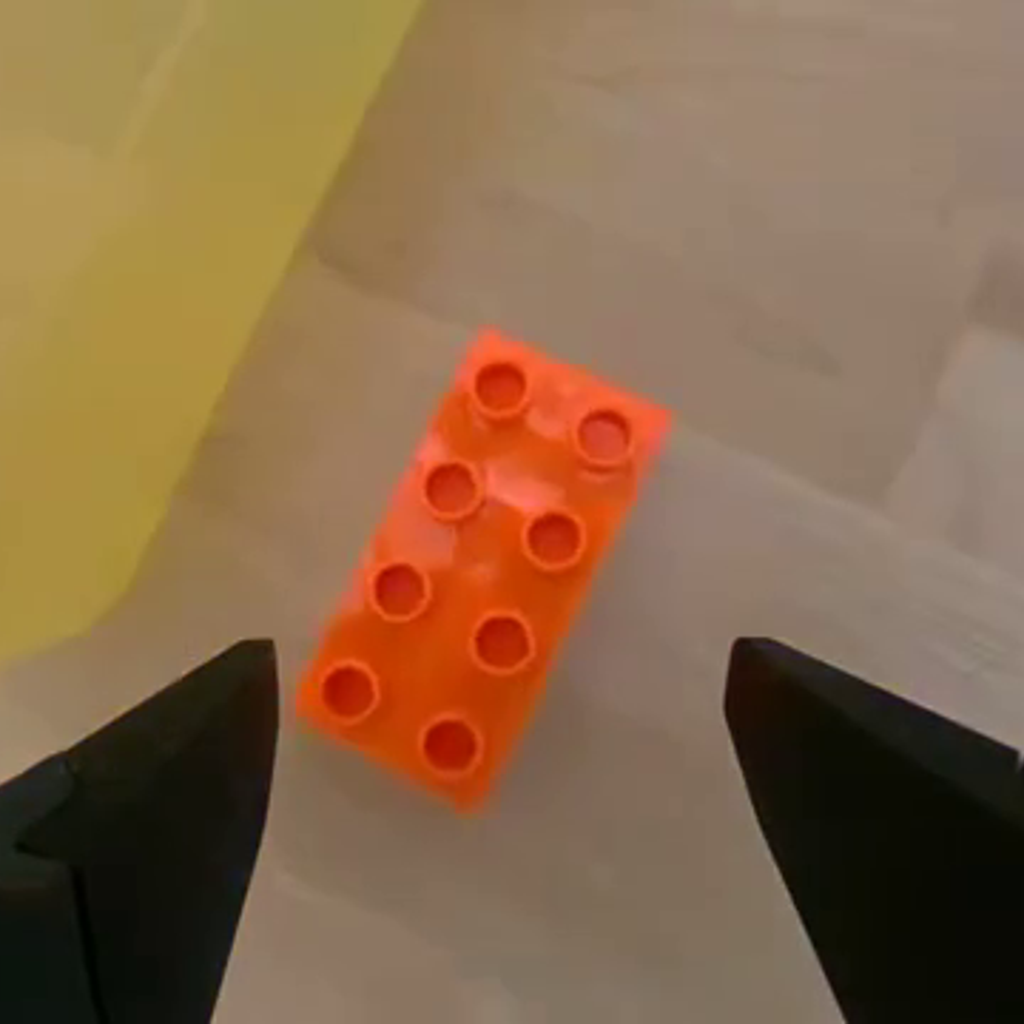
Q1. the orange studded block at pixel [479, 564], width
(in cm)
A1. 3 centimetres

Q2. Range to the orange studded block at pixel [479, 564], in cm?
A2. 13 centimetres

